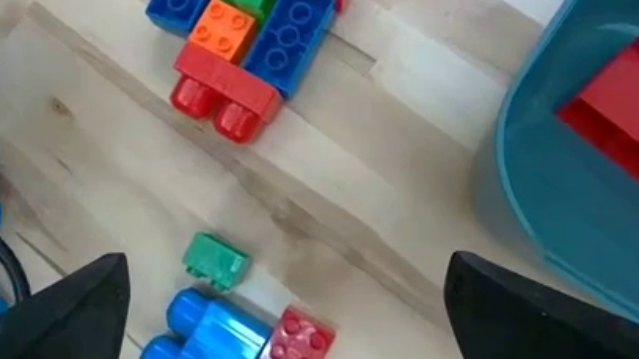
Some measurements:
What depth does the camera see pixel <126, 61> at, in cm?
Estimated at 33.2 centimeters.
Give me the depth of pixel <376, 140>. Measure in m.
Estimated at 0.320 meters.
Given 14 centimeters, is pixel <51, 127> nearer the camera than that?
no
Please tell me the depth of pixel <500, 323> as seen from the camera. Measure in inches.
Around 3.6 inches.
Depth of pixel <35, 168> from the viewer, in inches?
Looks like 12.7 inches.
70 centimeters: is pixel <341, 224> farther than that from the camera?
no
